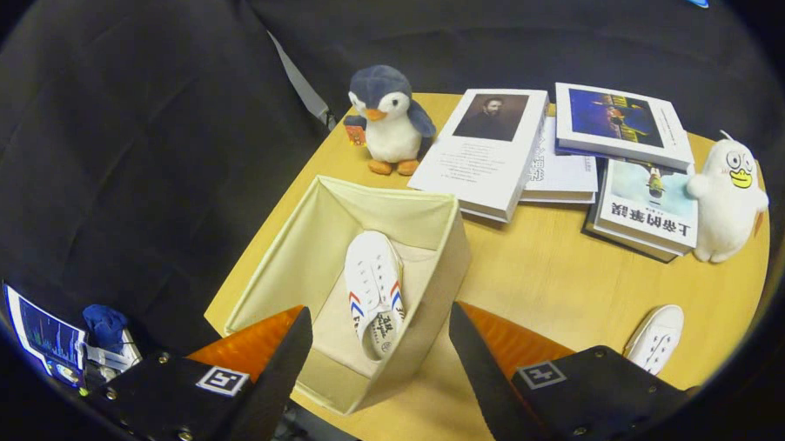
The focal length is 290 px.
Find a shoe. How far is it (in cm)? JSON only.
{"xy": [372, 263], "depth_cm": 37.3}
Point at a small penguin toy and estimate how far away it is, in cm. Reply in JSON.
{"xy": [395, 122], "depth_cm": 46.5}
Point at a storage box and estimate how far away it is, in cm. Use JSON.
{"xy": [392, 209], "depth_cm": 34.8}
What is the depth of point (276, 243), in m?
0.334
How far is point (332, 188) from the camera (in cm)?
37.0
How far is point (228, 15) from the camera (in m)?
0.675
